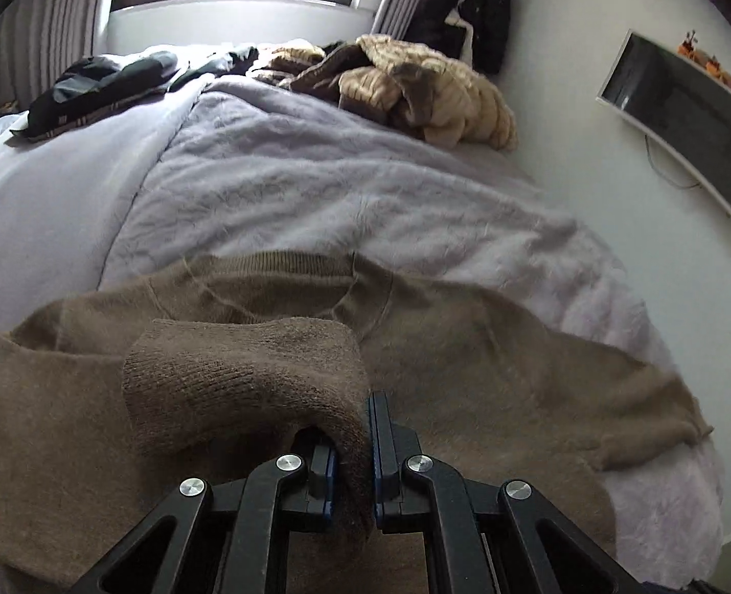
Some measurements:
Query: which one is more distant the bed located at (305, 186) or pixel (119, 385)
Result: the bed located at (305, 186)
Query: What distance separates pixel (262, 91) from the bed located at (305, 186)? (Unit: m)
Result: 0.35 m
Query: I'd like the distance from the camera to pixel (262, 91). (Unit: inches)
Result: 18 in
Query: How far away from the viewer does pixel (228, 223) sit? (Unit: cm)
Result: 24 cm
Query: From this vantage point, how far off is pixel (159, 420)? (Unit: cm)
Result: 10 cm
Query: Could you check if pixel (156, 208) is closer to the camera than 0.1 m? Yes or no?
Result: no
